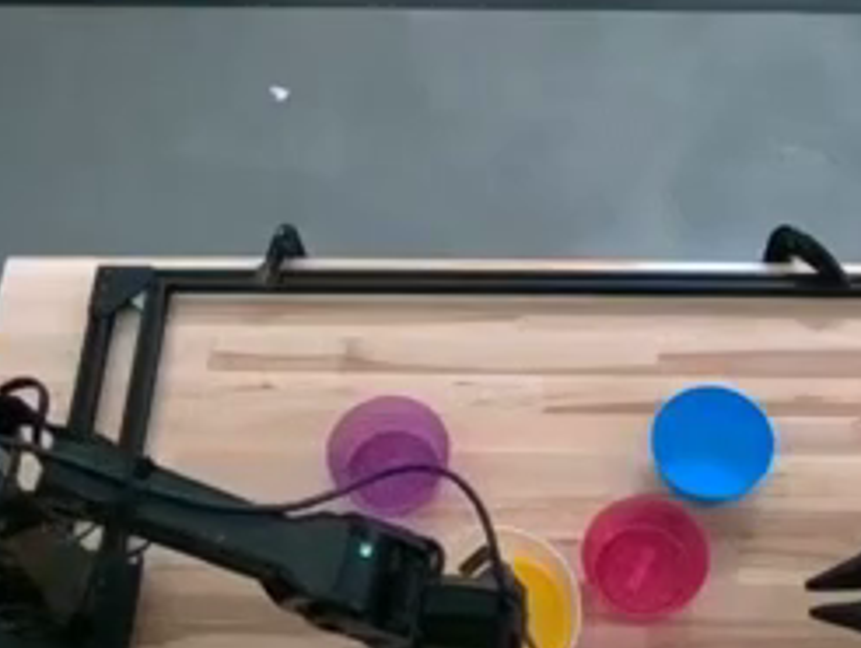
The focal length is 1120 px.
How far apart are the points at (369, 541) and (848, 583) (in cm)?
42.1
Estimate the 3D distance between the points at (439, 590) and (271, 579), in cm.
11.6
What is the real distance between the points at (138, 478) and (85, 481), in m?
0.032
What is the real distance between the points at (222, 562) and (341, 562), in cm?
7.6
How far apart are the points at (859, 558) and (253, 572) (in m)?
0.491
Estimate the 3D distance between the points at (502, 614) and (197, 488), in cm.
22.3
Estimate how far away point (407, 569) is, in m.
0.783
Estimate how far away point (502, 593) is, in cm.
78.0
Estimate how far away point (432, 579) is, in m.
0.792
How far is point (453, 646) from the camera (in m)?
0.784
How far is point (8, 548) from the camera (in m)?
0.780
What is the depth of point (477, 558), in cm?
91.2
